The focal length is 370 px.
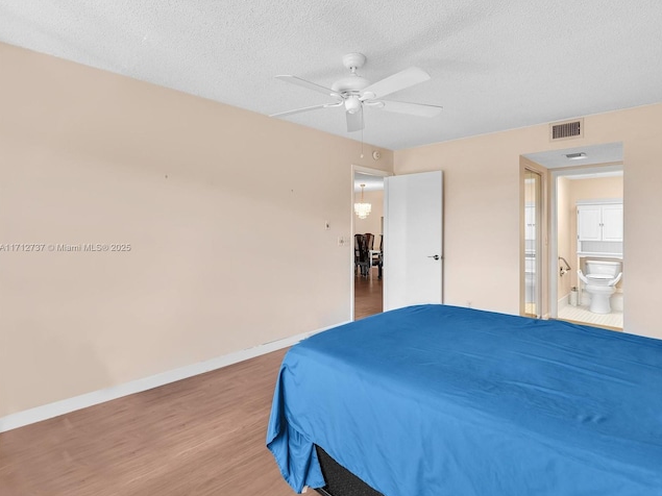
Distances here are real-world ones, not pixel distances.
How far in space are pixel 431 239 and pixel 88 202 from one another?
3.71 m

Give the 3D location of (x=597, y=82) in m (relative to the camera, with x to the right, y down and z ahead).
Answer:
(2.11, -1.30, 2.89)

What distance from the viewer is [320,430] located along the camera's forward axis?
1.65 meters

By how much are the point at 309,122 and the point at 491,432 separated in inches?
137

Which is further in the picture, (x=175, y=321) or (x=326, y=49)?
(x=175, y=321)

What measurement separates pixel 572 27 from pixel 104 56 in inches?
116

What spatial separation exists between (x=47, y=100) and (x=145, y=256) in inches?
48.5

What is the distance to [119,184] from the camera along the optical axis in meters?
2.77

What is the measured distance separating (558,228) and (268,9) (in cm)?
509

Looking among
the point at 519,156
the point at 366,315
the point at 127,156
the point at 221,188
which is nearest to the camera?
the point at 127,156

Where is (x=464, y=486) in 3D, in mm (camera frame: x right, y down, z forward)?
(423, 755, 1161)

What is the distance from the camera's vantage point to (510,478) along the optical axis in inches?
41.7

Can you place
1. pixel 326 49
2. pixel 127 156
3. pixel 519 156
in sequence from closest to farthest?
pixel 326 49 < pixel 127 156 < pixel 519 156

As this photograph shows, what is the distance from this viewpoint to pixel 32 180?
7.88 ft

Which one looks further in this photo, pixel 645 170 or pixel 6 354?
pixel 645 170

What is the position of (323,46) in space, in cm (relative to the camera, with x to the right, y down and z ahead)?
(-5, -126, 229)

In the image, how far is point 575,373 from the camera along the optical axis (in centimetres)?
145

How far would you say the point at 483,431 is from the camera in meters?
1.13

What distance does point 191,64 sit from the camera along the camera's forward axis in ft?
8.41

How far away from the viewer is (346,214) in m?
4.65

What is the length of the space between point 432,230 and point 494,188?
889 mm

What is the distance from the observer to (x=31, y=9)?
1944 millimetres
